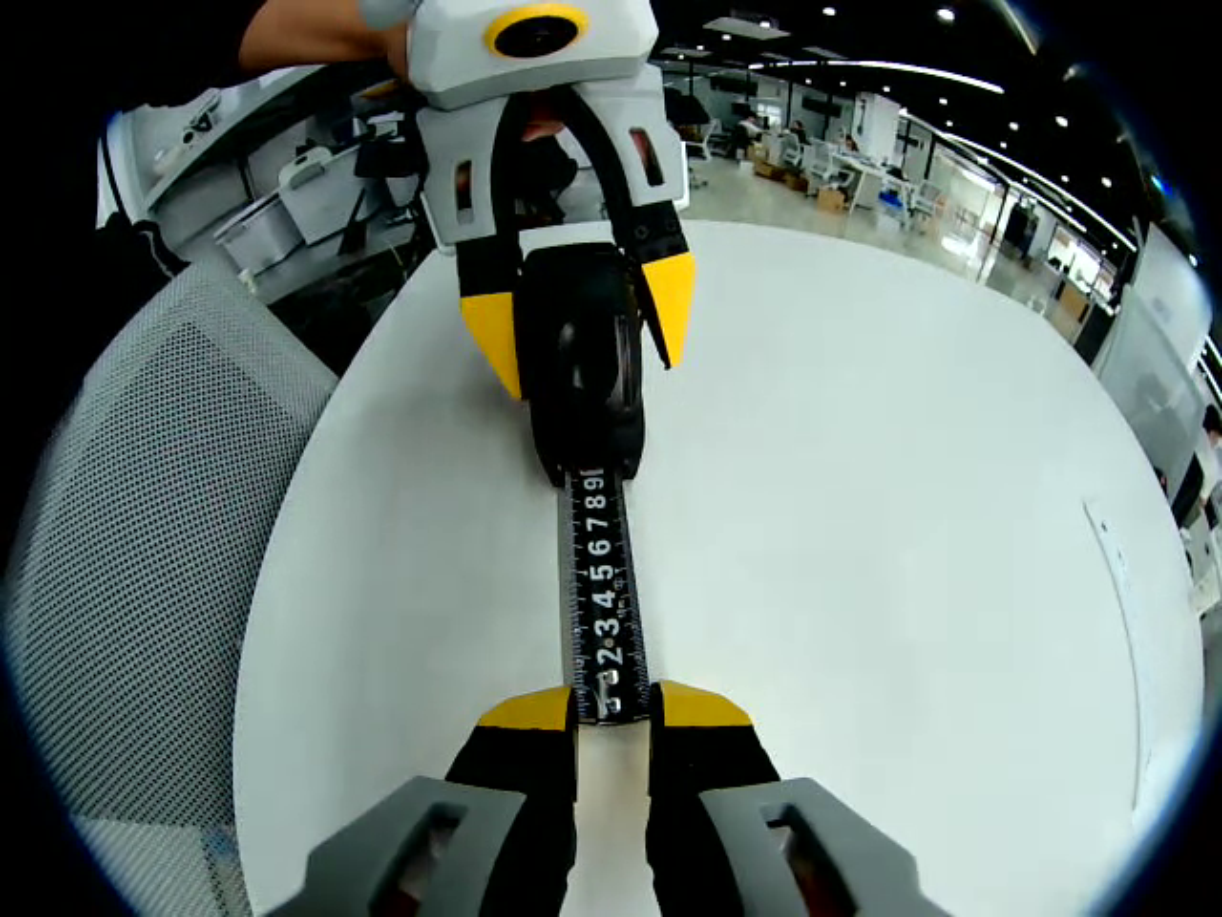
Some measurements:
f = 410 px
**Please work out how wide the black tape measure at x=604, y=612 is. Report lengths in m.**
That'd be about 0.023 m.

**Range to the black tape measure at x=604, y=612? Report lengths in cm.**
The camera is 12.9 cm from the black tape measure at x=604, y=612.

